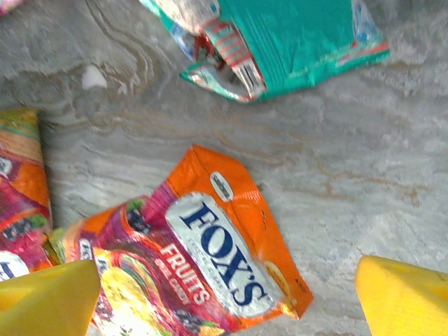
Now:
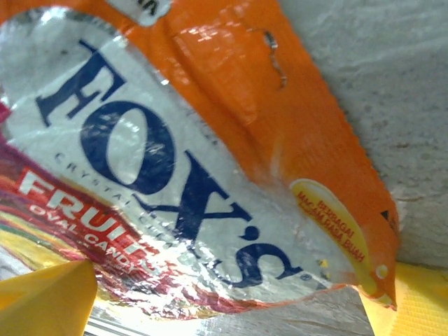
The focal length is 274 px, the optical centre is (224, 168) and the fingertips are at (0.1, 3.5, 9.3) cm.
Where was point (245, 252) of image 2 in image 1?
[248, 285]
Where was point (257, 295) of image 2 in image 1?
[245, 312]
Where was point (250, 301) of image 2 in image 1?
[240, 317]
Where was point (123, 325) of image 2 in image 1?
out of view
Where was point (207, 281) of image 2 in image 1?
[227, 303]
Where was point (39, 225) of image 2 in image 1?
[151, 271]
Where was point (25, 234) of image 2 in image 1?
[137, 276]
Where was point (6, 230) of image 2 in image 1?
[129, 274]
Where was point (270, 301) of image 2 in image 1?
[250, 315]
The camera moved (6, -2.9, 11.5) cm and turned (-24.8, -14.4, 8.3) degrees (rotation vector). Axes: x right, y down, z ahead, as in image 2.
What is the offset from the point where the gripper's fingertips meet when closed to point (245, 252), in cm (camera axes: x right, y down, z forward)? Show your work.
In image 1: (248, 285)
Lens distortion: small
Without the rotation = (248, 285) rotated by (24.8, 14.4, -8.3) degrees = (325, 153)
Disparity in y = 153 − 252 = -99 px
Pixels from centre = 153 − 168 = -15 px
Depth = (focal length × move down − pixels from centre × move ahead) / disparity = (274 × (-2.9) − (-15) × 11.5) / (-99) = (-794.6 − (-172.5)) / (-99) = -622.1 / (-99) = 6.3 cm
Right of the camera = (x − centre x) × depth / focal length = (245 − 224) × 6.3 / 274 = 0.5 cm
Down from the camera = (y − centre y) × depth / focal length = (252 − 168) × 6.3 / 274 = 1.9 cm
Offset = (right, down, depth) − fingertips = (0.5, 1.9, 6.3) − (0.1, 3.5, 9.3) = (0.4, -1.6, -3.0) cm
Would the fingertips close on that exact spot? no
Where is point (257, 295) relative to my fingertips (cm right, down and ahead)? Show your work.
In image 1: (245, 312)
Lens distortion: small
Without the rotation = (245, 312) rotated by (24.8, 14.4, -8.3) degrees = (323, 177)
Disparity in y = 177 − 295 = -118 px
Pixels from centre = 177 − 168 = 9 px
Depth = (focal length × move down − pixels from centre × move ahead) / disparity = (274 × (-2.9) − 9 × 11.5) / (-118) = (-794.6 − 103.5) / (-118) = -898.1 / (-118) = 7.6 cm
Right of the camera = (x − centre x) × depth / focal length = (257 − 224) × 7.6 / 274 = 0.9 cm
Down from the camera = (y − centre y) × depth / focal length = (295 − 168) × 7.6 / 274 = 3.5 cm
Offset = (right, down, depth) − fingertips = (0.9, 3.5, 7.6) − (0.1, 3.5, 9.3) = (0.8, 0.0, -1.7) cm
Would the fingertips close on that exact spot? yes
